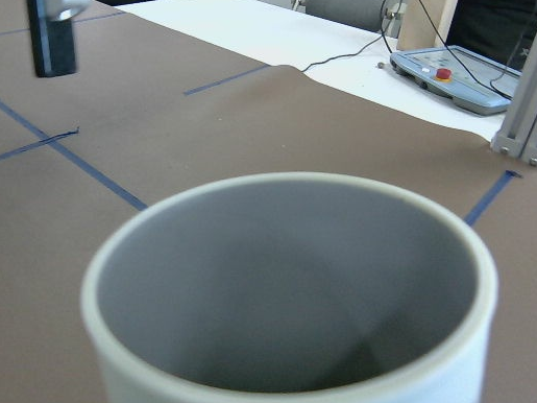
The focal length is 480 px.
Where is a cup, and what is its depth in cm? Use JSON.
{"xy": [285, 288], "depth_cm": 13.5}
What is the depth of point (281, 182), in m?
0.124
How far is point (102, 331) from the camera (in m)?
0.092
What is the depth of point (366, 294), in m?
0.130
